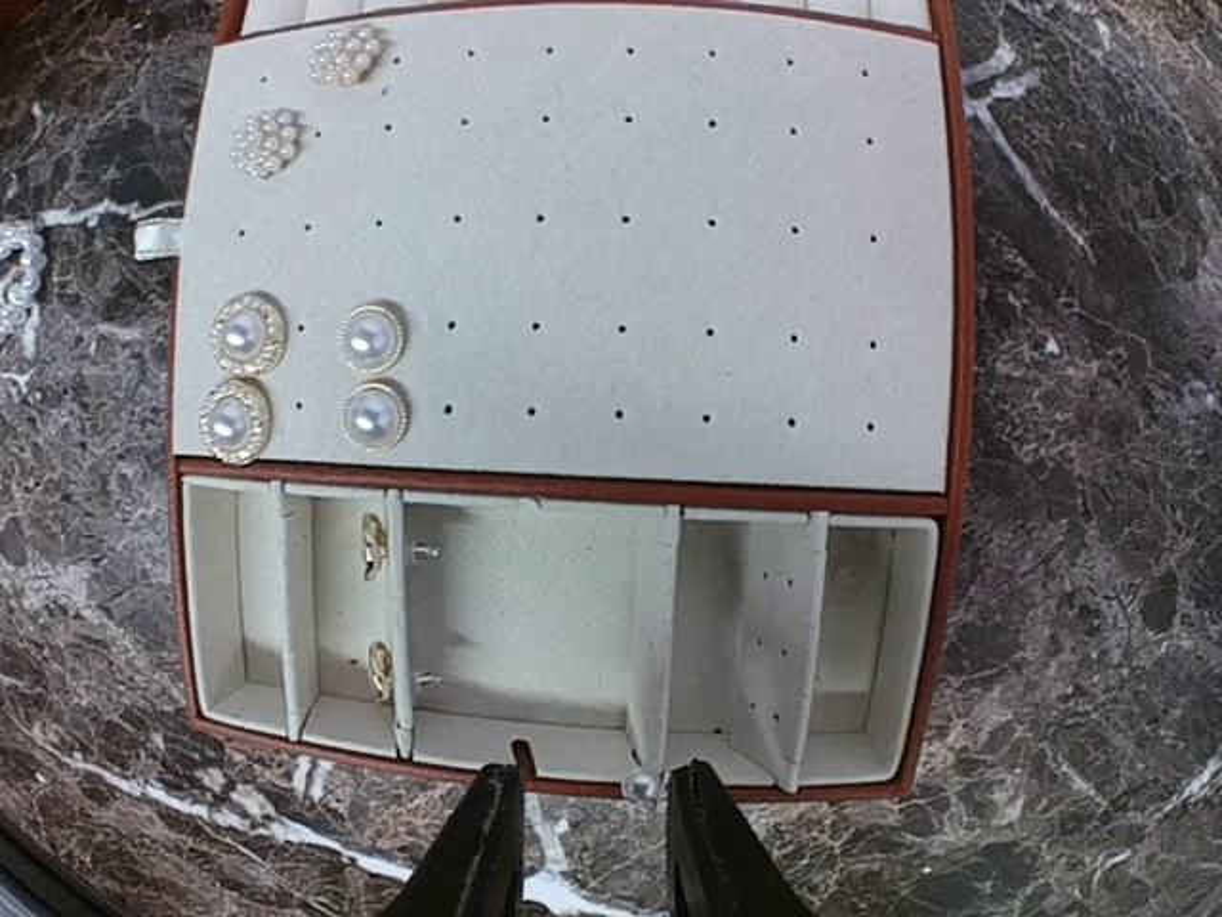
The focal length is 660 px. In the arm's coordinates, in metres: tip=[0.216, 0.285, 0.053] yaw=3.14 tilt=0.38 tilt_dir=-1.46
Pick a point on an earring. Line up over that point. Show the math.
Earring: at (249, 329)
Going straight down, the gripper lands at: (605, 693)
Offset right in the image ≈ -0.063 m
Offset up in the image ≈ 0.075 m
Image right, in the arm's axes = (cos(yaw), sin(yaw)) = (cos(3.14), sin(3.14)) = (-1.000, 0.002)
Image up, in the arm's axes = (-sin(yaw), cos(yaw)) = (-0.002, -1.000)
Move = offset right * image right + offset up * image up = -0.063 * (-1.000, 0.002) + 0.075 * (-0.002, -1.000) = (0.063, -0.075) m
Target = tip + move = (0.216, 0.285) + (0.063, -0.075) = (0.279, 0.210) m
Length of the move = sqrt(0.063^2 + (-0.075)^2) = 0.098 m
Lined up to begin with (within 0.02 m)? 0.098 >= 0.02, so no
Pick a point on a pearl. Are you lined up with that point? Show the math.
Pearl: at (375, 415)
Going straight down, the gripper lands at: (605, 693)
Offset right in the image ≈ -0.038 m
Offset up in the image ≈ 0.059 m
Image right, in the arm's axes = (cos(yaw), sin(yaw)) = (cos(3.14), sin(3.14)) = (-1.000, 0.002)
Image up, in the arm's axes = (-sin(yaw), cos(yaw)) = (-0.002, -1.000)
Move = offset right * image right + offset up * image up = -0.038 * (-1.000, 0.002) + 0.059 * (-0.002, -1.000) = (0.038, -0.059) m
Target = tip + move = (0.216, 0.285) + (0.038, -0.059) = (0.254, 0.226) m
Length of the move = sqrt(0.038^2 + (-0.059)^2) = 0.070 m
Lined up (within 0.02 m)? 0.070 >= 0.02, so no
